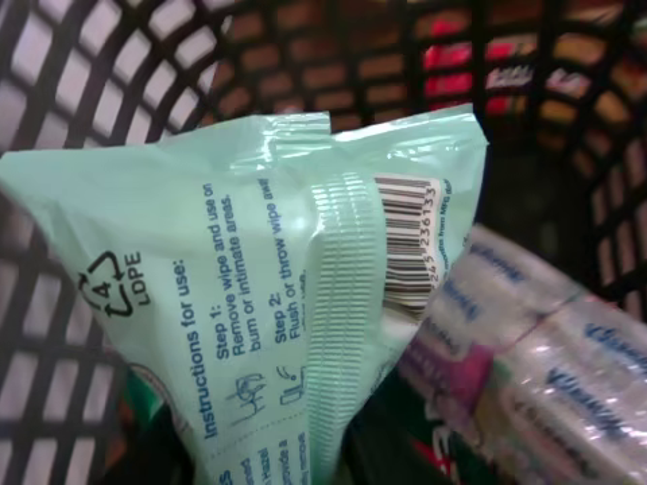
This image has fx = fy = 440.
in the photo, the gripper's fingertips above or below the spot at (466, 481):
above
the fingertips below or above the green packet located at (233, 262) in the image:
below
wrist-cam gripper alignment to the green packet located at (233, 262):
left 5 mm; up 42 mm
